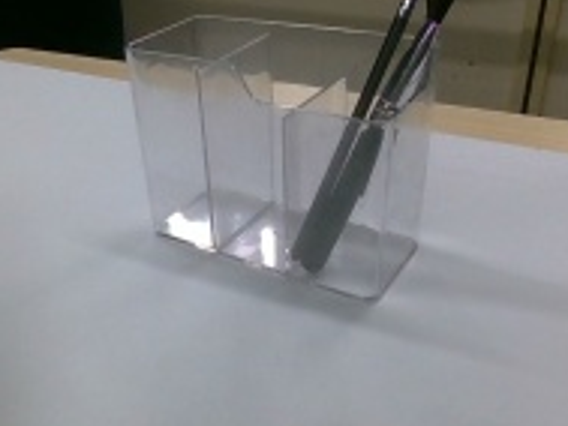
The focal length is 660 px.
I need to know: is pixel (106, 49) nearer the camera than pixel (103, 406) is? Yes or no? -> no
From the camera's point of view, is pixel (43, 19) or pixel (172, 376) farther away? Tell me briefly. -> Pixel (43, 19) is the more distant one.
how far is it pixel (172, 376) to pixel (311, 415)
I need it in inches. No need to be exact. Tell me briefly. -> Best guess: 2 inches.
